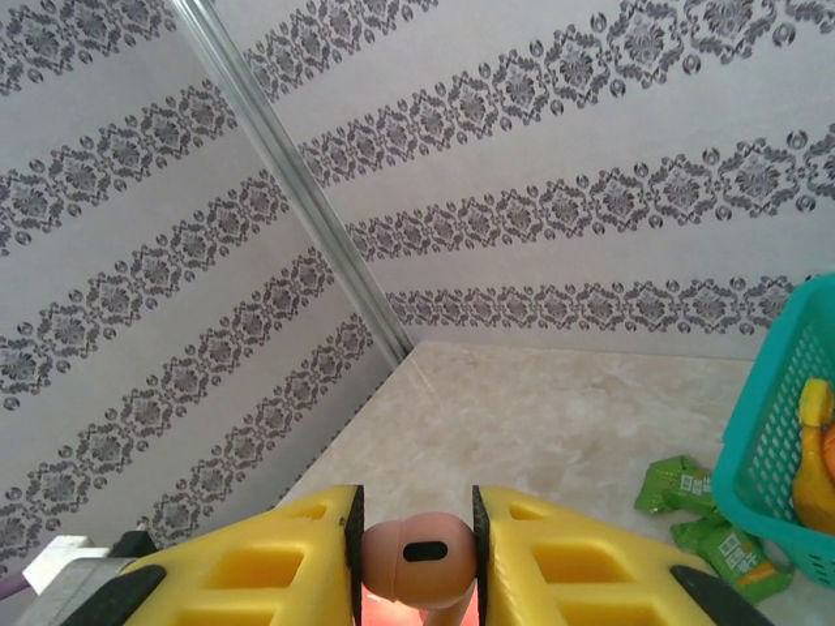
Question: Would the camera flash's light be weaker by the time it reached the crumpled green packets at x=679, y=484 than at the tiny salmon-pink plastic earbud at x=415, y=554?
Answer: yes

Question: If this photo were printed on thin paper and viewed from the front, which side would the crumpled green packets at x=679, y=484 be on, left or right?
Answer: right

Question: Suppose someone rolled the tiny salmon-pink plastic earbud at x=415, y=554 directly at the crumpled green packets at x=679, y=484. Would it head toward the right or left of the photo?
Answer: right

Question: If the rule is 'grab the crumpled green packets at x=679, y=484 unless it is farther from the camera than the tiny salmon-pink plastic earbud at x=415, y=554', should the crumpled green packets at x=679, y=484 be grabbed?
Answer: no

